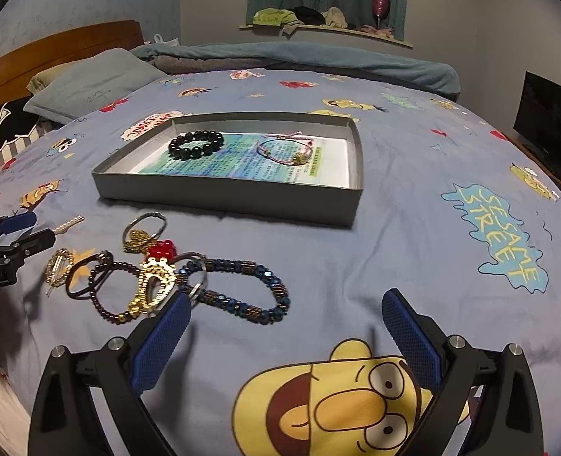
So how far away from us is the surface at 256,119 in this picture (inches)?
13

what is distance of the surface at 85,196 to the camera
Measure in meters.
0.24

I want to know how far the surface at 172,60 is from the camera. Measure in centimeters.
97

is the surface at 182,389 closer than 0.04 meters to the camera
No.

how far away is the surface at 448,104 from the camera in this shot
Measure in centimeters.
69

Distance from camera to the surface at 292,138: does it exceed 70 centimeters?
No.

